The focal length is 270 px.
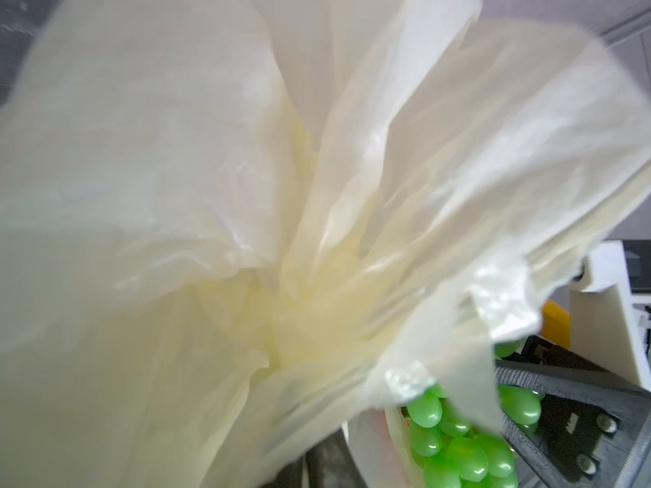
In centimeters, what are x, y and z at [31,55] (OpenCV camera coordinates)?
(-18.1, -10.9, 15.0)

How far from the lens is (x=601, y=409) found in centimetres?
14.6

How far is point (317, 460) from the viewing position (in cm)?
6.2

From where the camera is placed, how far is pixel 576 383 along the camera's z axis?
0.145 meters

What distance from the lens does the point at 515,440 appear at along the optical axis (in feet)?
0.534

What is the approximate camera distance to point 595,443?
146mm

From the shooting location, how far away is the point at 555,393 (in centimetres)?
14.7

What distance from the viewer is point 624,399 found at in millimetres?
141

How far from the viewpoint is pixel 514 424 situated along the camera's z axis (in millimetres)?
162

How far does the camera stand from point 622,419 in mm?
142
